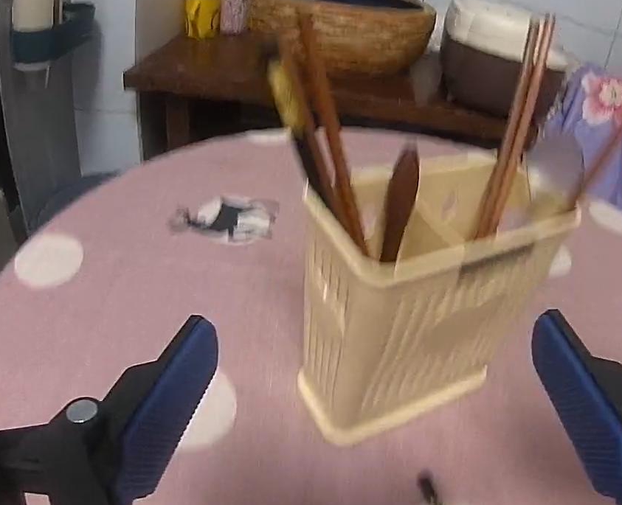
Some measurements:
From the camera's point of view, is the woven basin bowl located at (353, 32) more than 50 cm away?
Yes
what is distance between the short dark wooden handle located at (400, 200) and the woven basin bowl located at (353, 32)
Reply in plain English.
Approximately 59.2 cm.
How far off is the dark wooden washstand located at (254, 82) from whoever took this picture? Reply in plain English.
Roughly 75.4 cm from the viewpoint.
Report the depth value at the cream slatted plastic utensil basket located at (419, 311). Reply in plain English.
Close to 19.9 cm.
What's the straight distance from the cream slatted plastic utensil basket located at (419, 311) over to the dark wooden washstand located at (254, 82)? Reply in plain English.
It comes to 66.0 cm.
